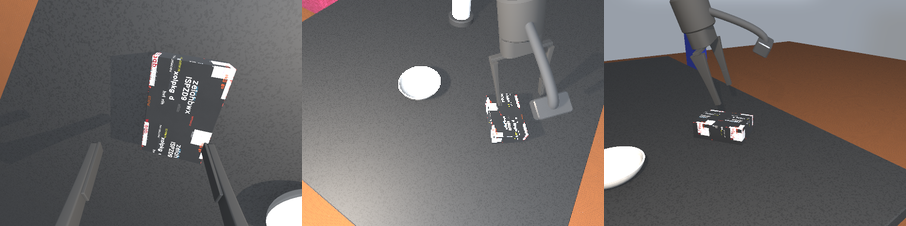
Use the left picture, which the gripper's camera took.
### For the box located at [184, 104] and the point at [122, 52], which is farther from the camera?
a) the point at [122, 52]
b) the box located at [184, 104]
a

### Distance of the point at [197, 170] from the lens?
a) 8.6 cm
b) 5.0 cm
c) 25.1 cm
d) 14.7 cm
c

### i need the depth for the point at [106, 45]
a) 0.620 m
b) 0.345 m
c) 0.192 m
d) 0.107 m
c

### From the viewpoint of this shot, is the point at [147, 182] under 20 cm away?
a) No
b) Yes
a

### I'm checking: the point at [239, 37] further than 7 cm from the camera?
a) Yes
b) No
a

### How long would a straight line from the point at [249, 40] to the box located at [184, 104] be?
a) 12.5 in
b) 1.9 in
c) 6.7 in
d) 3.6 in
d

